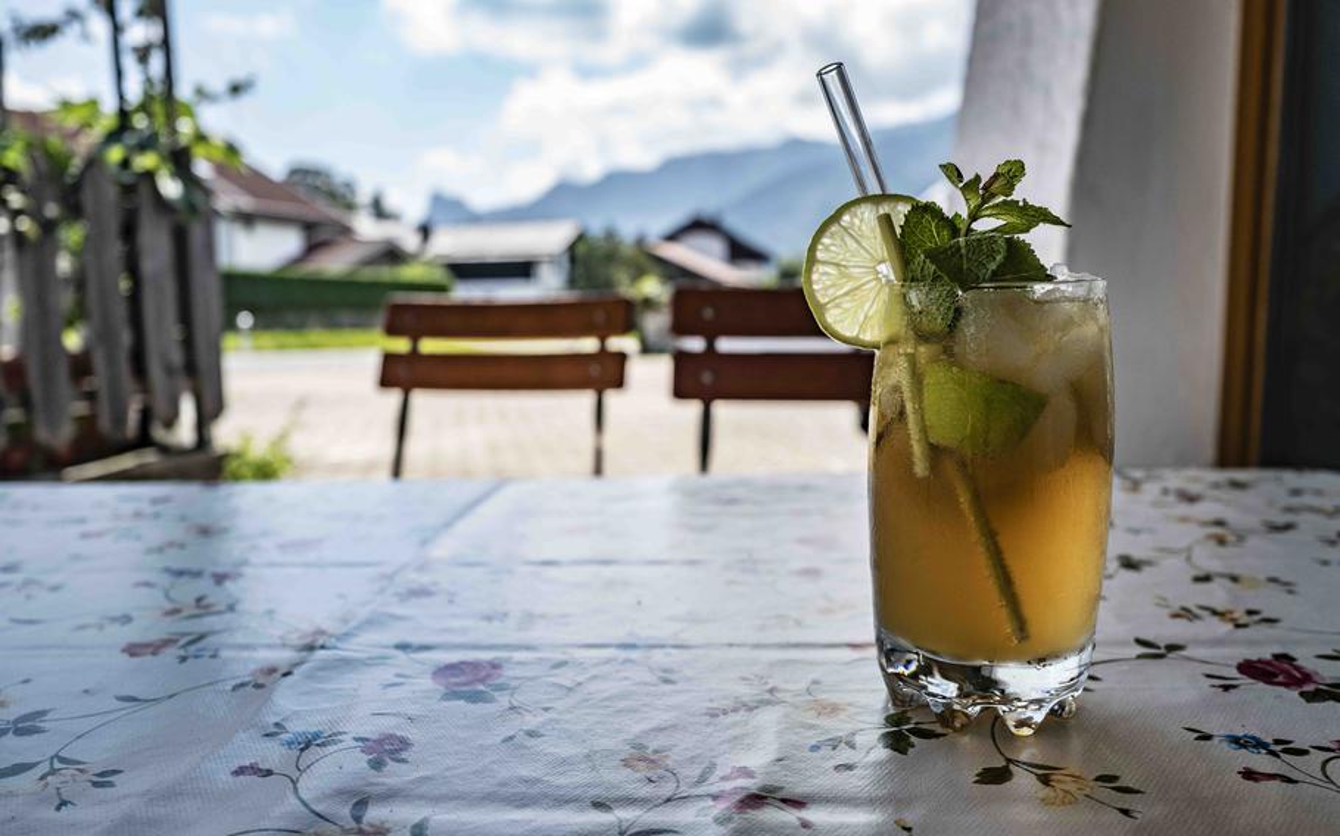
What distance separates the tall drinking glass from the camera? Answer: roughly 0.397 m
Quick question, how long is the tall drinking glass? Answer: roughly 0.132 m
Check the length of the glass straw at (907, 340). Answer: roughly 0.189 m
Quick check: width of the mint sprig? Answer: roughly 0.054 m
